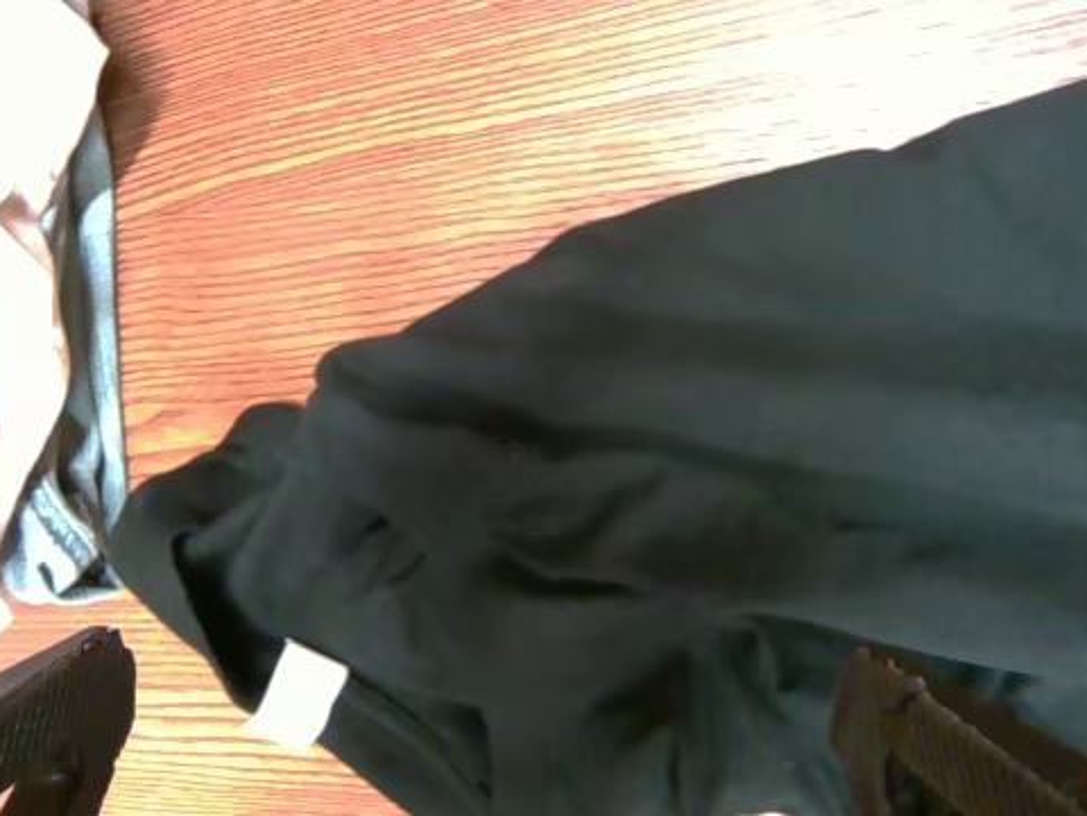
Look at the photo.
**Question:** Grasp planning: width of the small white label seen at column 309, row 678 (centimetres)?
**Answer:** It's about 2.6 cm across.

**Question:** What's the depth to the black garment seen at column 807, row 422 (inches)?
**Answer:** That's 9.1 in.

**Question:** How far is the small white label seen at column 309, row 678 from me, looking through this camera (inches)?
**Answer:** I'd estimate 10.9 in.

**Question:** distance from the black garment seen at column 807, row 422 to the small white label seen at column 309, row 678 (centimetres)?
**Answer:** Looks like 20.0 cm.

